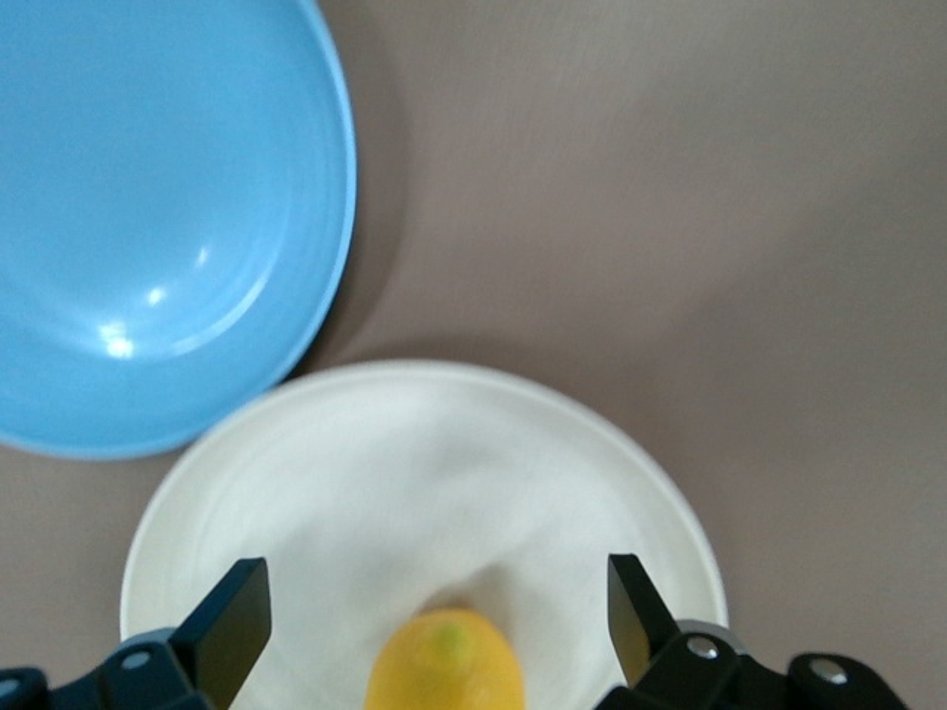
Measured from the fingertips in the gripper frame, the beige plate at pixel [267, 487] lies 7 centimetres to the left, 0 centimetres up and 6 centimetres forward.
Distance from the fingertips to the lemon: 6 centimetres.
